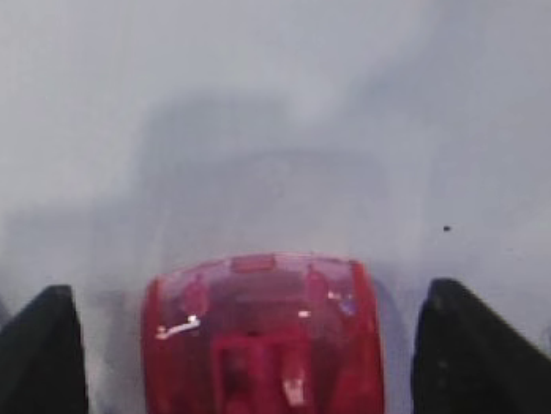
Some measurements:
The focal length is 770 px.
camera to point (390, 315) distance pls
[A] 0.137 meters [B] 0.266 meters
A
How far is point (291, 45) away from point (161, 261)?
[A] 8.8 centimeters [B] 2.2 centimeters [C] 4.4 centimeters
C
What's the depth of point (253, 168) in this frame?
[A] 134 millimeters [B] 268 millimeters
A
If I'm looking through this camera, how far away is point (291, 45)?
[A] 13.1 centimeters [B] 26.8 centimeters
A
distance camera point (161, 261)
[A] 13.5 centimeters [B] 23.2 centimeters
A
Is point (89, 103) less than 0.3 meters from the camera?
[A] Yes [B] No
A
